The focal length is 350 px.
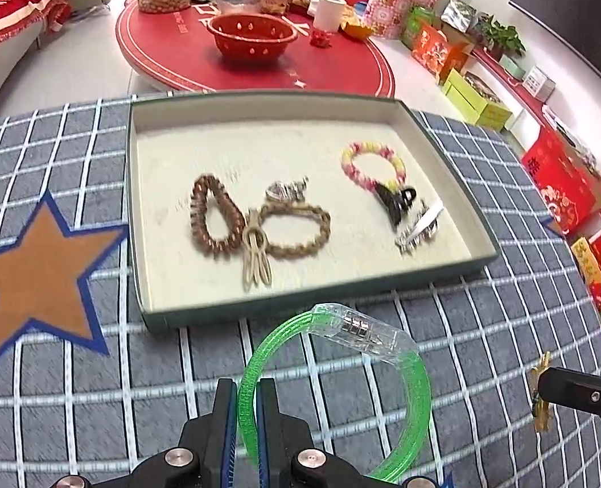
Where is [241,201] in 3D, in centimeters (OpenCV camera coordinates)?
(-4.5, -3.4, 27.2)

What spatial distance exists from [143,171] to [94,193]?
45 mm

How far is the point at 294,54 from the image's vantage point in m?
0.715

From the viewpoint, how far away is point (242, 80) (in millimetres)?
603

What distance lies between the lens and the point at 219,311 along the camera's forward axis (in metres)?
0.199

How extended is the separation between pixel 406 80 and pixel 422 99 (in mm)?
191

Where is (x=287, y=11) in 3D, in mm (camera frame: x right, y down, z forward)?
(-10, -705, 890)

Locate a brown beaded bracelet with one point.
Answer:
(215, 218)

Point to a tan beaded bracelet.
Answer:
[298, 232]

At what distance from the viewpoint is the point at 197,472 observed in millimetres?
67

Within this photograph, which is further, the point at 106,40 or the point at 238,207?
the point at 106,40

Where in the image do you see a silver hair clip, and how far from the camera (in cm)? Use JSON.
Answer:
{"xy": [420, 232], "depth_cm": 29.4}

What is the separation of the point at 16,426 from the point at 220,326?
0.153 meters

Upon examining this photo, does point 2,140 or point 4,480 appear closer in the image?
point 4,480

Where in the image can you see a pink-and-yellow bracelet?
[375,164]

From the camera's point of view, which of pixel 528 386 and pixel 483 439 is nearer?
pixel 483 439

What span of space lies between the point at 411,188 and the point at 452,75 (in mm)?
1894

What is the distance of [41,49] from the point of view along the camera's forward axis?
1.390m

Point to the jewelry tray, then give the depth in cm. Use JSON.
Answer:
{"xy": [300, 275], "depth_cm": 24.7}

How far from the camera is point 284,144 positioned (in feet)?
1.064

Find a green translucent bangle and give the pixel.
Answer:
(335,388)

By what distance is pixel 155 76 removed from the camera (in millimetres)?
571

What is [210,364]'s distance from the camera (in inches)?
7.84
